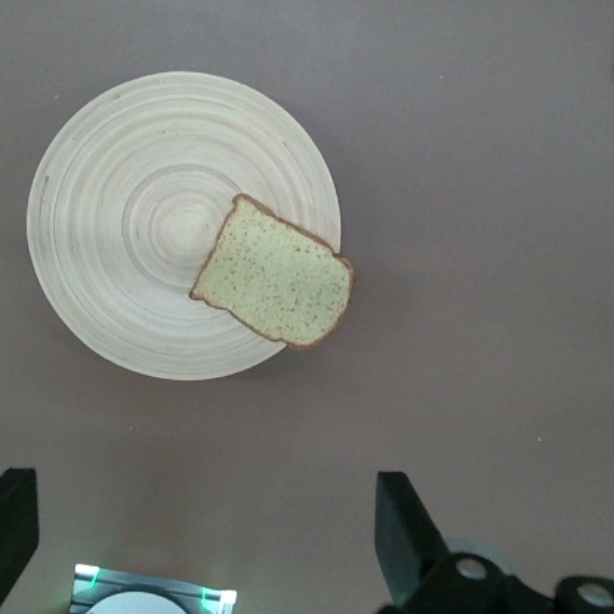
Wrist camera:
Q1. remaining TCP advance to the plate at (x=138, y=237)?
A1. 42 centimetres

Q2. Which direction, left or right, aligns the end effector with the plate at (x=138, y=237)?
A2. left

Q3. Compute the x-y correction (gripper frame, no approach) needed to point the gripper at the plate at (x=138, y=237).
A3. 10 centimetres to the left, then 5 centimetres up

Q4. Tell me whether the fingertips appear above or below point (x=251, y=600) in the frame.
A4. above

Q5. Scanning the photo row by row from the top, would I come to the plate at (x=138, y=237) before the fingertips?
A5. yes

